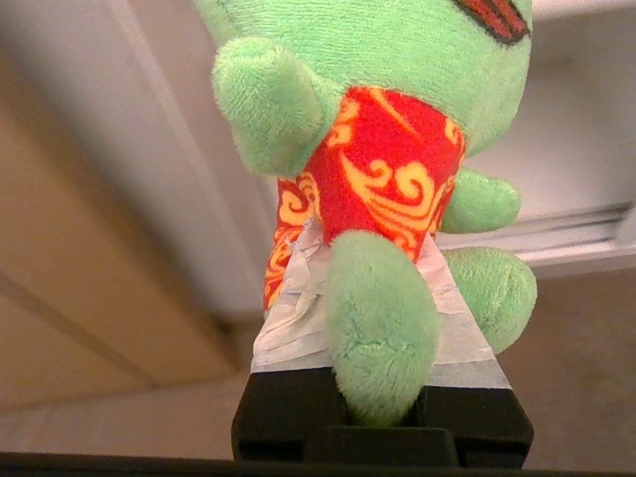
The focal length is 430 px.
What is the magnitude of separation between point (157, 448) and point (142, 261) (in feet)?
1.543

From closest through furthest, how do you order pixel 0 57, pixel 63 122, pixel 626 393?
pixel 0 57
pixel 63 122
pixel 626 393

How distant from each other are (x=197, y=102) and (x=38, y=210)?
0.189m

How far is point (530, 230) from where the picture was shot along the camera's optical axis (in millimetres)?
878

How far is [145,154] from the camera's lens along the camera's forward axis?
0.502 meters

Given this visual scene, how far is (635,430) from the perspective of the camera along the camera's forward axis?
2.331 ft

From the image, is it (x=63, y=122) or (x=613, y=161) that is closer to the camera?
(x=63, y=122)

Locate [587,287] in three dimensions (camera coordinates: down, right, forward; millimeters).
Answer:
(100, 555, 870)

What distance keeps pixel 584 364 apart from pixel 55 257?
2.850ft

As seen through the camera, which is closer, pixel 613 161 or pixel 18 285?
pixel 18 285

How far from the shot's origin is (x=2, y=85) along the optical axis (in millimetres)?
341

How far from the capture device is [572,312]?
0.844 meters

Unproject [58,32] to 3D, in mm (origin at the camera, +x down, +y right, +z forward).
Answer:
(-182, -229, 379)

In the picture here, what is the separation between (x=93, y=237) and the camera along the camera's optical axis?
0.438 metres

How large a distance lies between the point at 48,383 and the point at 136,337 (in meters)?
0.262

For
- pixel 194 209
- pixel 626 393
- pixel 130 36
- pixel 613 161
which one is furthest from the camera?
pixel 613 161

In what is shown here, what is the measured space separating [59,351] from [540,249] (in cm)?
86.9

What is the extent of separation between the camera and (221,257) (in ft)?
2.265

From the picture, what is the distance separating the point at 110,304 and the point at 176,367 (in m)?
0.246

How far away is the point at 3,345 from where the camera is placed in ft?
1.957

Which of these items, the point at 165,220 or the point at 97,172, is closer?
the point at 97,172

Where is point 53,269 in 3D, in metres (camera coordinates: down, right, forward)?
(0.034, -0.290, 0.469)

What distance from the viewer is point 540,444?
694 mm
